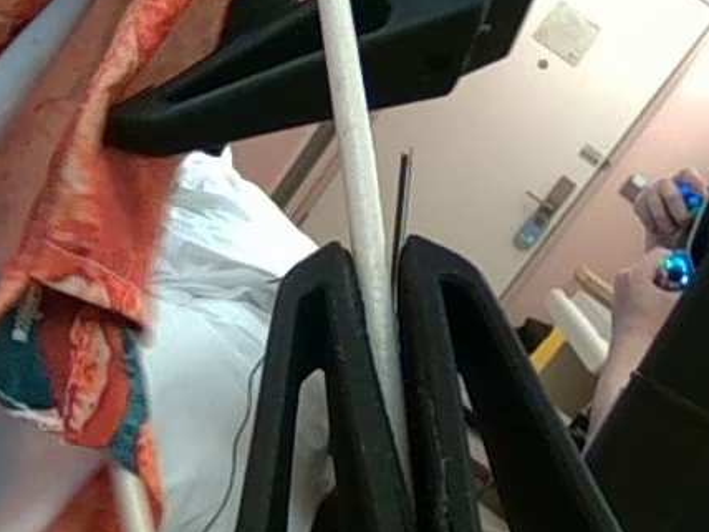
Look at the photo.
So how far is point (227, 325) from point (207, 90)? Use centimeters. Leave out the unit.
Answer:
121.9
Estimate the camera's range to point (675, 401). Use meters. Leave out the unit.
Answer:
0.394
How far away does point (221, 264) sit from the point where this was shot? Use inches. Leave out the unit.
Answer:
57.7
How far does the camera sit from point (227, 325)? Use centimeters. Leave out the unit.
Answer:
138.9
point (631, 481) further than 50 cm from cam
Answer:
no
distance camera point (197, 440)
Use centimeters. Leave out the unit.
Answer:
125.5
